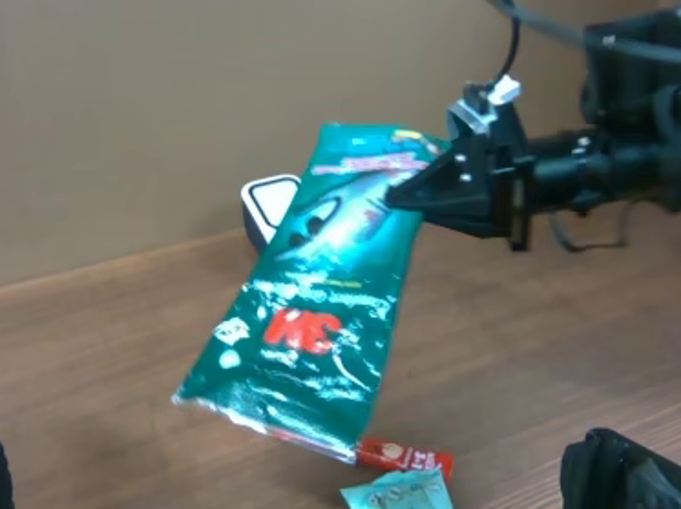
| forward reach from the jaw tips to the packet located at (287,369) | 0.242 meters. |
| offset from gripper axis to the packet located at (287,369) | 0.005 meters to the left, then 0.168 meters down. |
